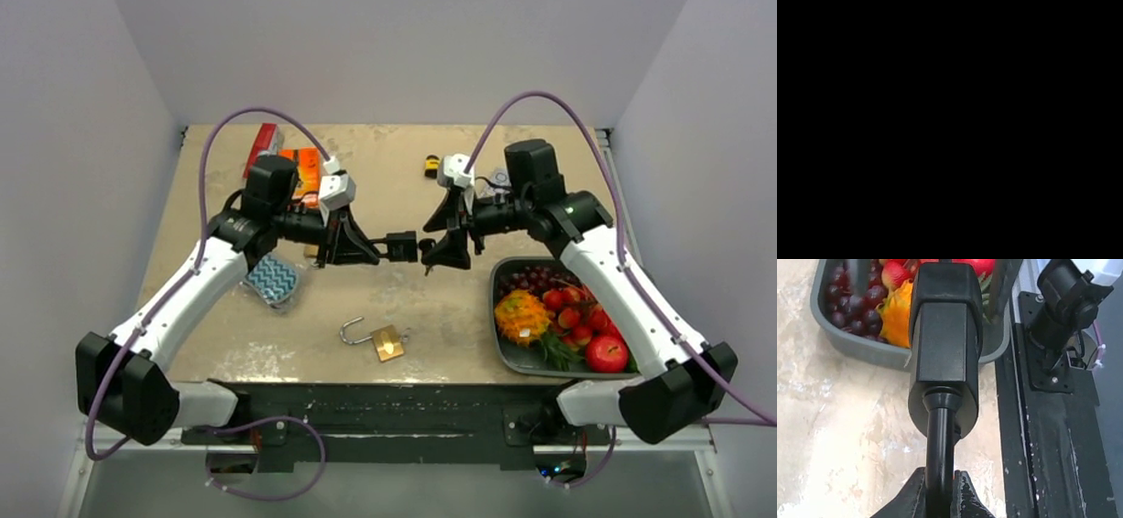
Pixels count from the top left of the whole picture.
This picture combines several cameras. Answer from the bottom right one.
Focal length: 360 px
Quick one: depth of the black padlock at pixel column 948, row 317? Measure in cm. 12 centimetres.
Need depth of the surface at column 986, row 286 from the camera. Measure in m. Depth: 0.53 metres.
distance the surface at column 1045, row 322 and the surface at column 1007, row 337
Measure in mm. It's about 82 millimetres.
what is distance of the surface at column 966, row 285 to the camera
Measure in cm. Roughly 13 centimetres from the viewpoint.
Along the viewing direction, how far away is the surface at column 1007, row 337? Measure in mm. Somewhere near 482 millimetres.
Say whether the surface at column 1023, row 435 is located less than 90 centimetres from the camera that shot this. yes
